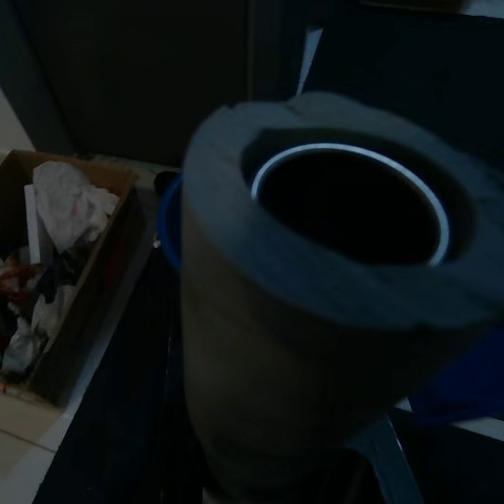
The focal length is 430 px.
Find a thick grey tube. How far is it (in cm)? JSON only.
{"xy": [309, 336], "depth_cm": 3.9}
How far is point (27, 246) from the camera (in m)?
0.94
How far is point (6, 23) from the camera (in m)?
0.84
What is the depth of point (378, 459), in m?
0.06
